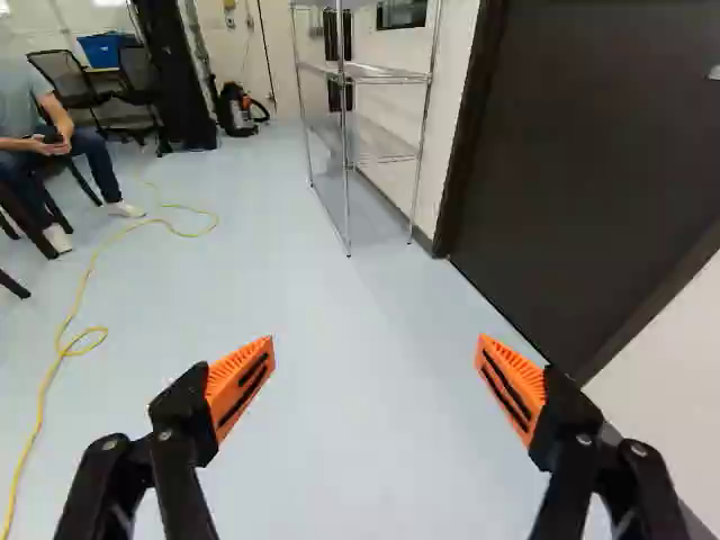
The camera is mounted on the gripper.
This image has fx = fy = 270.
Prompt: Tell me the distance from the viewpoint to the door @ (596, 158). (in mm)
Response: 731 mm

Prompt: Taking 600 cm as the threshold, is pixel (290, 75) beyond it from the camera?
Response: nope

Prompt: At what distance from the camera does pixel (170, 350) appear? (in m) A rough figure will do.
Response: 1.06 m

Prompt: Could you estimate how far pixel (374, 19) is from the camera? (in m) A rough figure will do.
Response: 1.47 m

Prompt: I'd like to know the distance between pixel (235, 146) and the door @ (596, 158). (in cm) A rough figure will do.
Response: 347 cm

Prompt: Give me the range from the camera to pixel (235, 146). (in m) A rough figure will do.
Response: 3.11 m

